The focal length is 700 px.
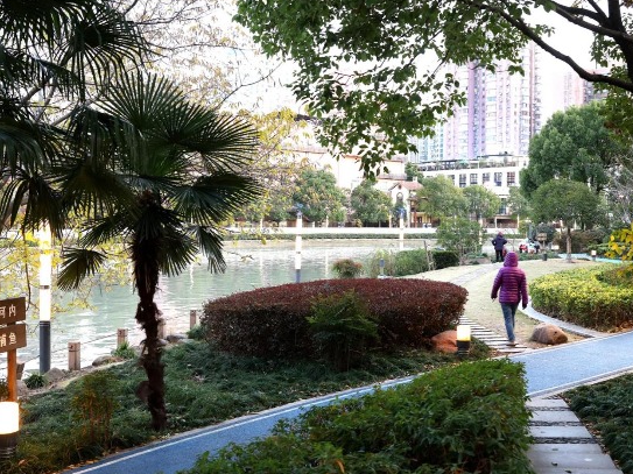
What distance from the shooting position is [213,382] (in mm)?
9778

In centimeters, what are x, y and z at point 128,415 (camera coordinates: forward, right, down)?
(790, -208, 198)

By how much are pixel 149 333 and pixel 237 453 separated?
158 inches

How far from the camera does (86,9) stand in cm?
551

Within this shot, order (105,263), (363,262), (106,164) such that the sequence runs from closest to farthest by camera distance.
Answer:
(106,164) → (105,263) → (363,262)

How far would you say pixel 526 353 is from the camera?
11.6m

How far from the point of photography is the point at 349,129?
752 cm

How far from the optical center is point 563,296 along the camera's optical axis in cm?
1499

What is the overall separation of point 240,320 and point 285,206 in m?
6.38

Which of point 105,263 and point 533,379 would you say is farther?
point 105,263

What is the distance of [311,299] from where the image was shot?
10615 millimetres

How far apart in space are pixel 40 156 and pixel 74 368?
8843 millimetres

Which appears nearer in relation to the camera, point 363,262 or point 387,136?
point 387,136

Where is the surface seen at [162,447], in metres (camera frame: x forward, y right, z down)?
(6.88, -1.49, 2.05)

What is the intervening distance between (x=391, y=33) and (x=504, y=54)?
6.53 ft

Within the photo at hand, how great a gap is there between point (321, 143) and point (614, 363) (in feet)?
19.4

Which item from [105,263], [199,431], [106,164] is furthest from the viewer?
[105,263]

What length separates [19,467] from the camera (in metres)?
6.17

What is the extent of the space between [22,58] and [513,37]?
5662 mm

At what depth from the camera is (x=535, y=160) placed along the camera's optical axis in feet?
140

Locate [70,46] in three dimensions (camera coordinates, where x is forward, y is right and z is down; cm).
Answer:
(561, -194, -151)

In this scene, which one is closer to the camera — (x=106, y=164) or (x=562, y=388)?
(x=106, y=164)

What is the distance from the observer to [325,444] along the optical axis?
3.52 meters
